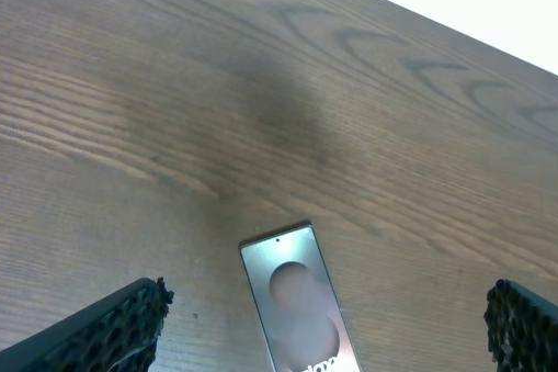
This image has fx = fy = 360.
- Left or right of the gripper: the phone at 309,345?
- Left
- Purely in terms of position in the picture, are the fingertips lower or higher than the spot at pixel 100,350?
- Higher
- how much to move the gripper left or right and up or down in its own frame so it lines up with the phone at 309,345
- Left by 0.017 m, down by 0.219 m
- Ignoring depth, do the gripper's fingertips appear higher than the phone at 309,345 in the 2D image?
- Yes
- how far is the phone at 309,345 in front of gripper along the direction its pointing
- Approx. 0.158 m
